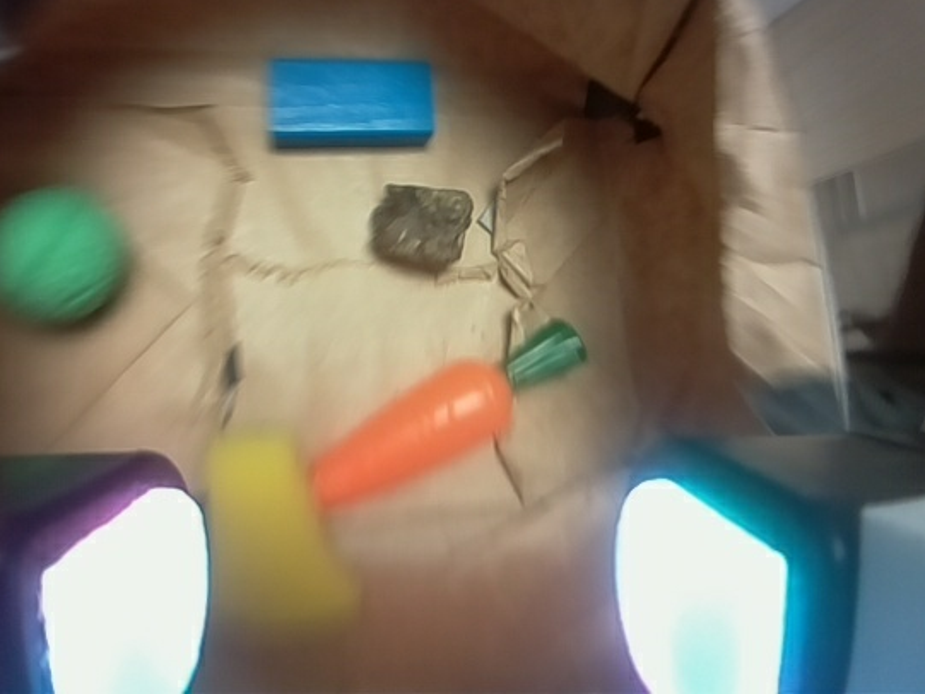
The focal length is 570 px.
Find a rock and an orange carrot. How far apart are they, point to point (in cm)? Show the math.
Rock: pixel (421, 224), depth ≈ 20.3 cm
Orange carrot: pixel (416, 431), depth ≈ 19.2 cm
Difference in the image plane ≈ 7.2 cm
Depth difference = 20.3 − 19.2 = 1.1 cm
Total distance = √(difference in the image plane² + depth difference²) = √(7.2² + 1.1²) = 7.3 cm
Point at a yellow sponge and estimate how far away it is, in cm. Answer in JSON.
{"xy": [274, 523], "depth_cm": 17.5}
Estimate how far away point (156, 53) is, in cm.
19.7
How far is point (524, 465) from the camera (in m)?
0.210
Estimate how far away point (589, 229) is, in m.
0.229
